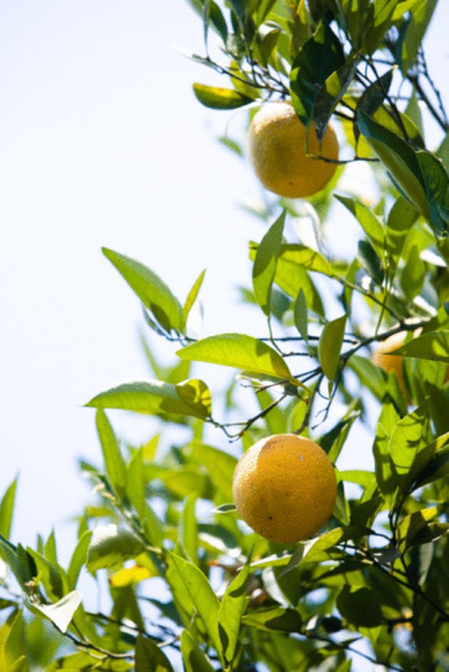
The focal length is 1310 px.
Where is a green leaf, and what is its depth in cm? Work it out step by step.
Location: (145, 399)
Endpoints: (91, 399), (202, 413)
Size in the image = √((202 − 91)² + (413 − 399)²) = 112 px
Real size ≈ 8.1 cm
Distance from the camera = focal length × real size ÷ size in the image = 1310 × 8.1 ÷ 112 = 94.7 cm
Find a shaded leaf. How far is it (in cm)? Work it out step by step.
Location: (313, 70)
Endpoints: (298, 115), (328, 26)
Size in the image = √((328 − 298)² + (115 − 26)²) = 94 px
Real size ≈ 6.5 cm
Distance from the camera = focal length × real size ÷ size in the image = 1310 × 6.5 ÷ 94 = 90.6 cm
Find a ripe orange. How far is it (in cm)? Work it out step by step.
Location: (285, 488)
Endpoints: (276, 434), (292, 542)
Size in the image = √((292 − 276)² + (542 − 434)²) = 109 px
Real size ≈ 7.3 cm
Distance from the camera = focal length × real size ÷ size in the image = 1310 × 7.3 ÷ 109 = 87.7 cm
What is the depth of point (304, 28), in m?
0.94
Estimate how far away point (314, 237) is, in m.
1.07
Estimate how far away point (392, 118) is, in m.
0.98
